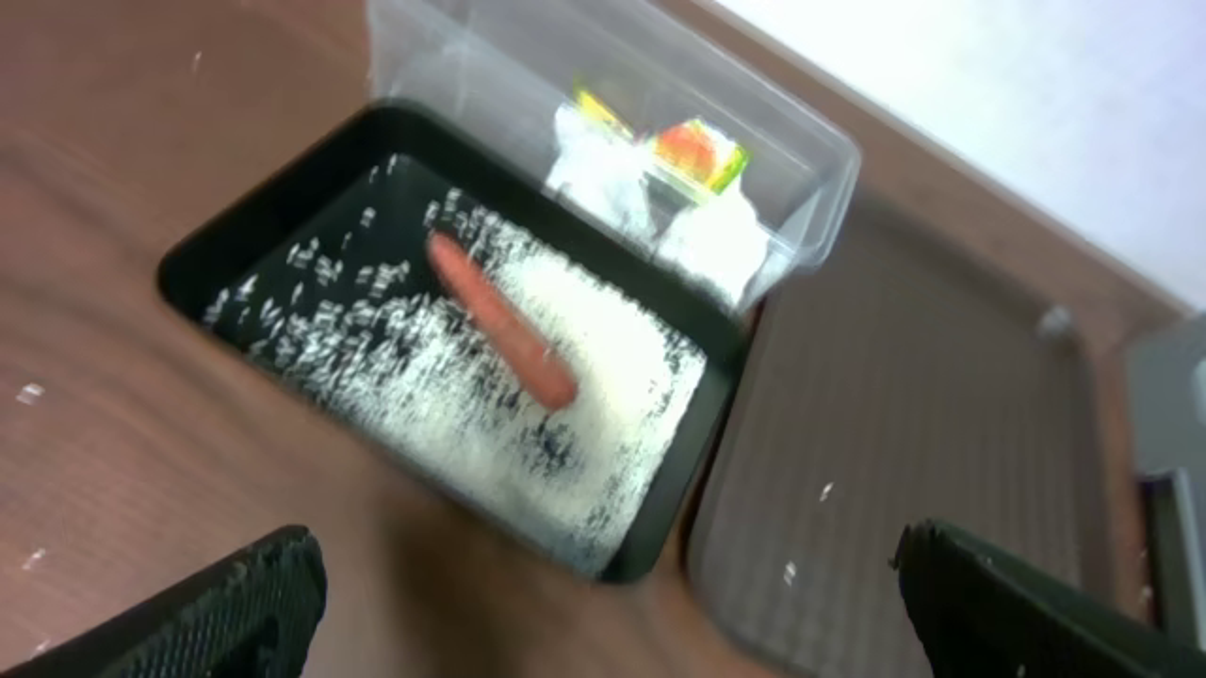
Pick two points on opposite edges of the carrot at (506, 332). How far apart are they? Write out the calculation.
Actual size ~ 12.8 cm
Opposite edges: (428, 244), (569, 403)
Size in the image = sqrt((569 - 428)**2 + (403 - 244)**2) = 213 px
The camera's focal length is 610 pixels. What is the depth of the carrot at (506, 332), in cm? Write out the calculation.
Depth = focal length * actual size / size in the image = 610 * 12.8 / 213 = 36.7 cm
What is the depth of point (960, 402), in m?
0.47
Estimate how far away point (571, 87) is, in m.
0.45
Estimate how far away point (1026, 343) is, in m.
0.54
